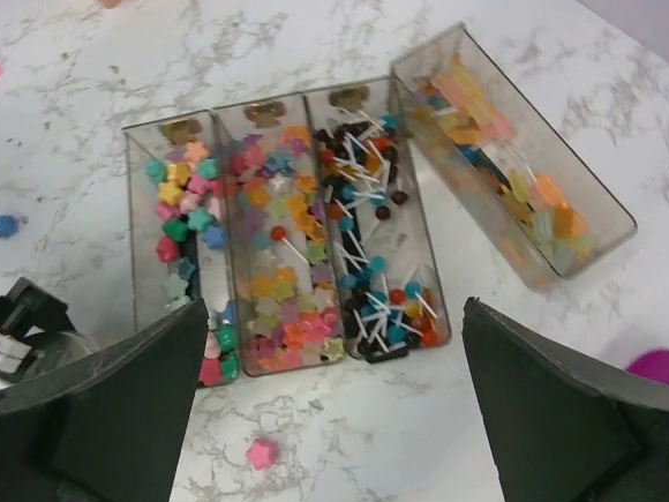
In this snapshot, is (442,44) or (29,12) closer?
(442,44)

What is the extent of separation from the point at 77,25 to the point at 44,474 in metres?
0.578

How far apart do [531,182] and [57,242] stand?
453 millimetres

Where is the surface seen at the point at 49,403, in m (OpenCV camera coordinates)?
(-0.044, 0.024, 0.070)

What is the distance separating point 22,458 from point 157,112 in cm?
46.2

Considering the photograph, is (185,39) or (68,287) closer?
(68,287)

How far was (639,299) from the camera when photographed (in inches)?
15.10

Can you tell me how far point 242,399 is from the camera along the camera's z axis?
38.7cm

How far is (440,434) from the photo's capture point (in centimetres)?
36.8

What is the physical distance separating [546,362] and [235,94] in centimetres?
44.3

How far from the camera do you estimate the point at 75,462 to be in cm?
7.5

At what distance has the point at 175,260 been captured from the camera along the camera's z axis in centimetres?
41.6

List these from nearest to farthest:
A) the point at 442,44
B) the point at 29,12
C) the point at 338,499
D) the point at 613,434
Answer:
the point at 613,434, the point at 338,499, the point at 442,44, the point at 29,12

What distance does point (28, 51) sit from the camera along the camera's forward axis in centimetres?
50.1

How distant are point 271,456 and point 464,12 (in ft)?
1.549

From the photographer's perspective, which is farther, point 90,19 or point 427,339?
point 90,19

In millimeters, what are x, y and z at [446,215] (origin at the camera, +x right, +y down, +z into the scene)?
(104, -33, 416)

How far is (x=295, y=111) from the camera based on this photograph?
1.333ft

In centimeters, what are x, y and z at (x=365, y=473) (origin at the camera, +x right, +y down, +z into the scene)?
(2.5, 18.1, 36.5)

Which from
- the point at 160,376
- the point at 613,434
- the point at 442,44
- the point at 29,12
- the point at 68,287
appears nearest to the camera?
the point at 613,434

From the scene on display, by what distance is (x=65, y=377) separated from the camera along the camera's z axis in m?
0.085

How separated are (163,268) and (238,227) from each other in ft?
0.262

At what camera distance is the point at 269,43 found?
0.480 meters
